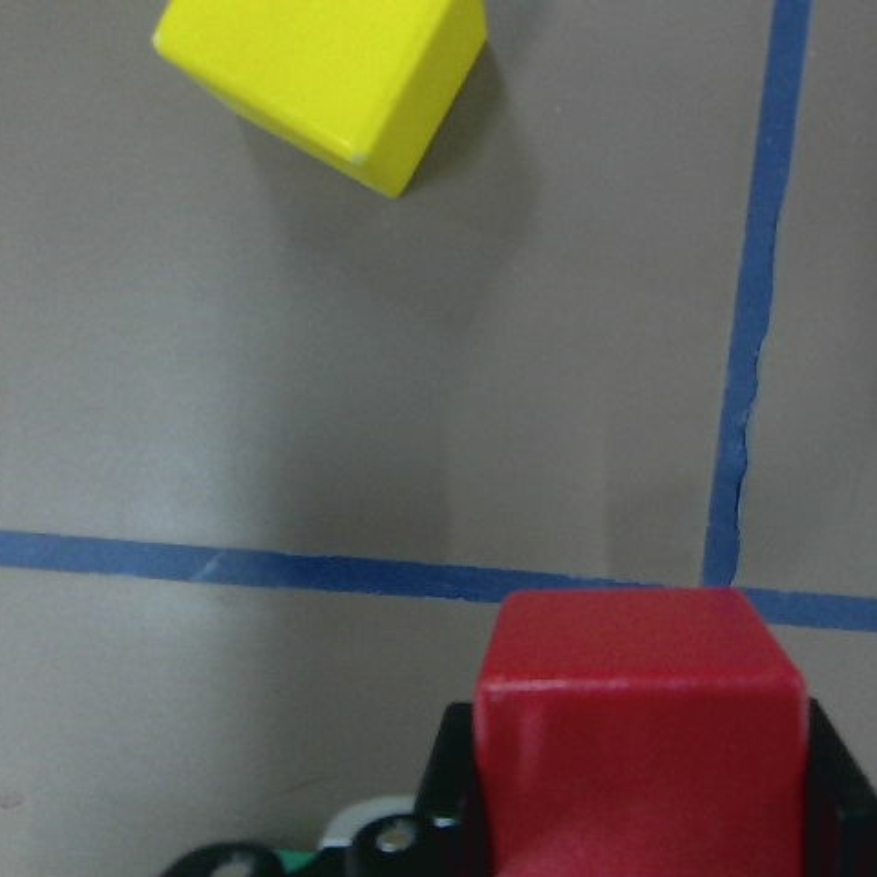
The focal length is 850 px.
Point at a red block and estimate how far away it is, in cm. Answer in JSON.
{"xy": [644, 713], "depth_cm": 13.2}
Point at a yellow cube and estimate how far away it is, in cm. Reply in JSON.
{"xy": [357, 81], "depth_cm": 16.7}
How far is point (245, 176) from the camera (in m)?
0.22
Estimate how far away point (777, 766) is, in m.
0.13
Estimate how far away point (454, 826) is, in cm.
11.5
